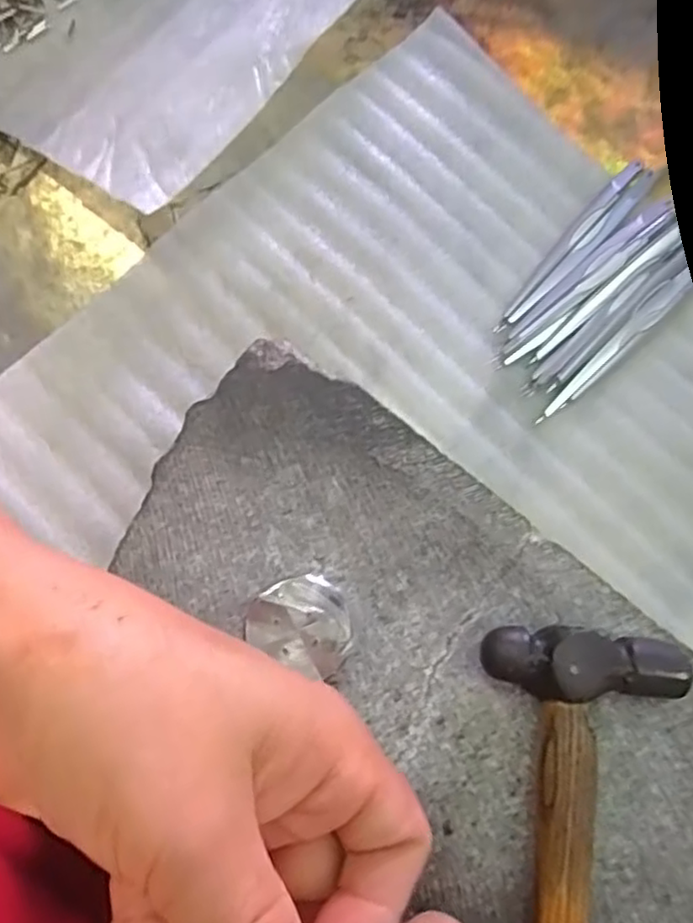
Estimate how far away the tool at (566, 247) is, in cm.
31.4
